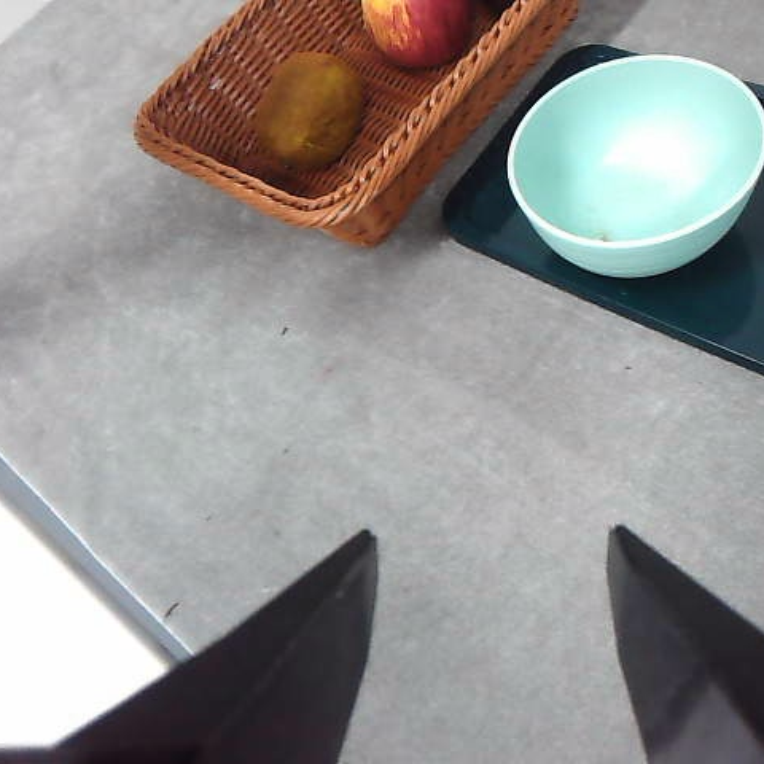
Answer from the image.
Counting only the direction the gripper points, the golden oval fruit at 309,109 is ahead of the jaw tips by 34.1 centimeters.
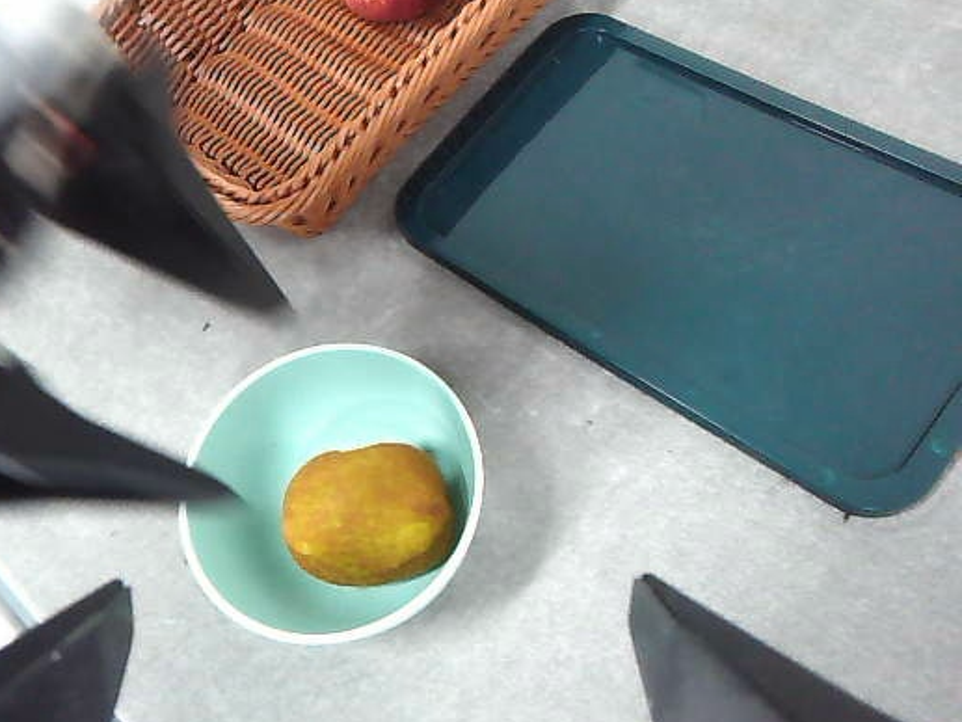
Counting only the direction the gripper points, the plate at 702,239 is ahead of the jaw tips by 28.1 centimeters.
